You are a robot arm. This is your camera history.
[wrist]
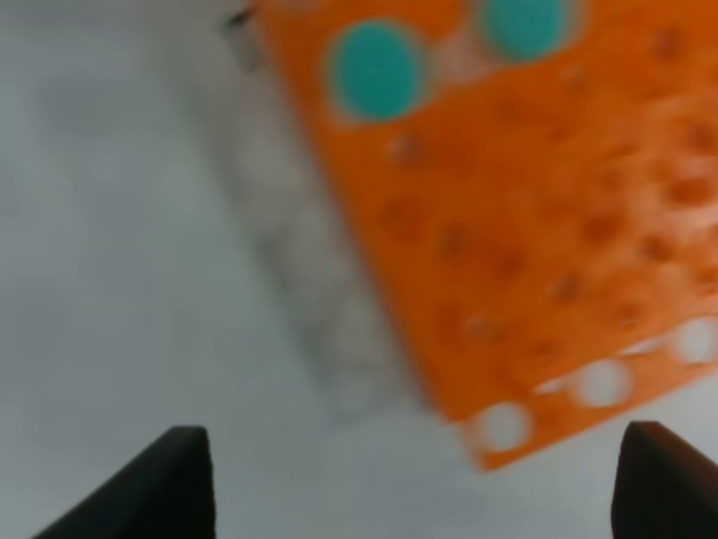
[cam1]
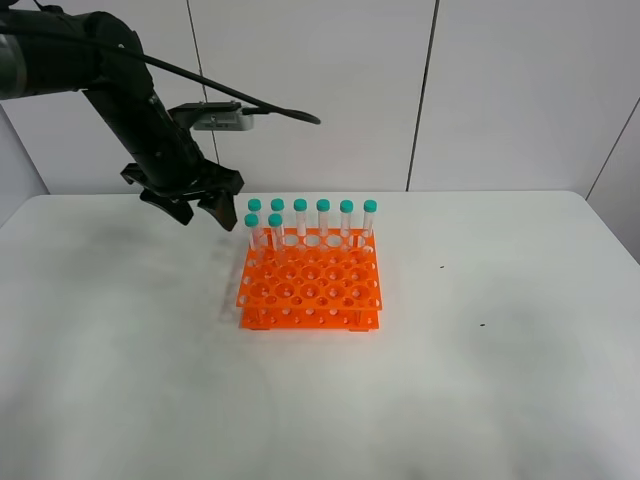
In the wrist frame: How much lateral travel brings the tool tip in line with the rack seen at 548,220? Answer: 1.9 in to the right
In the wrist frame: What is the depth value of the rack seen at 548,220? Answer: about 9.6 in
